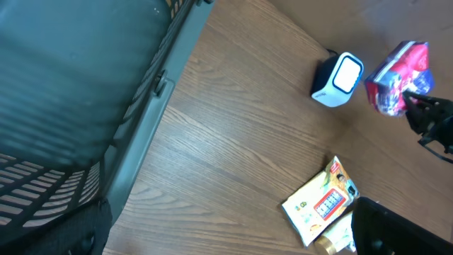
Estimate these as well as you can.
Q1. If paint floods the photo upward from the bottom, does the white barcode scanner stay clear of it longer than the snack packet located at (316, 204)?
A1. yes

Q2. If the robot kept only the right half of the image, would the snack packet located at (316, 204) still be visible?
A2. yes

